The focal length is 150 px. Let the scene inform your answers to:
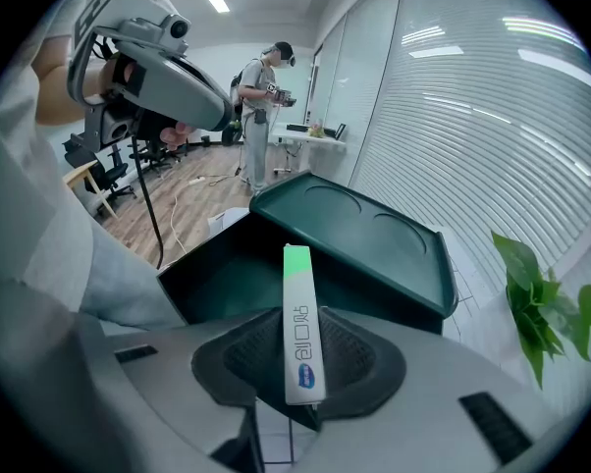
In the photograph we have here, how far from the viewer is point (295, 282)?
0.365ft

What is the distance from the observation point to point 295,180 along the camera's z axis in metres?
0.22

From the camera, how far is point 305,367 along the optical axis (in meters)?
0.08

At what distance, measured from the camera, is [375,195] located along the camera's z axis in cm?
79.7

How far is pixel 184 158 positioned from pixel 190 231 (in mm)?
2648

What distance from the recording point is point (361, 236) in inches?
6.13

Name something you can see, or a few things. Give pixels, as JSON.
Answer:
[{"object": "person", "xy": [265, 103]}]

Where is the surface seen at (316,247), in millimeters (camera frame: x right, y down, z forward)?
(20, 11, 140)

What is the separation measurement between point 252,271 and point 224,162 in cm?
312.1

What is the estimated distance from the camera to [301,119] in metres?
3.14

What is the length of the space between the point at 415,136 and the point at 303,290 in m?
0.80

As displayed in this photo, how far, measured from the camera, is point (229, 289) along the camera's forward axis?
15.4 cm

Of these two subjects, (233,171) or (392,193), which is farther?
(233,171)

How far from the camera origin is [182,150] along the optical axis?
9.577ft

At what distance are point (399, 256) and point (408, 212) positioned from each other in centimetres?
58.3

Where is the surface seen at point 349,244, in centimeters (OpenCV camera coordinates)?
(5.4, 0.8, 14.3)

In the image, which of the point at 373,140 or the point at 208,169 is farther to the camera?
the point at 208,169

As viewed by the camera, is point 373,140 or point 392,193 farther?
point 373,140
